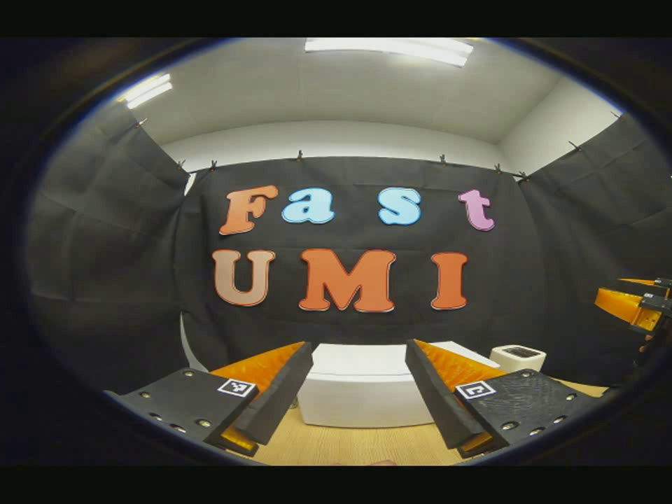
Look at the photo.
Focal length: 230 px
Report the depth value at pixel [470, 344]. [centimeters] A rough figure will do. about 62 centimeters
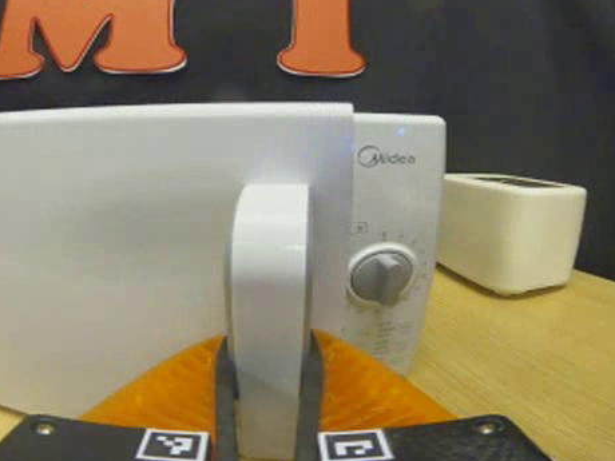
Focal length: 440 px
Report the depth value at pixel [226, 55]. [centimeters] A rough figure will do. about 61 centimeters
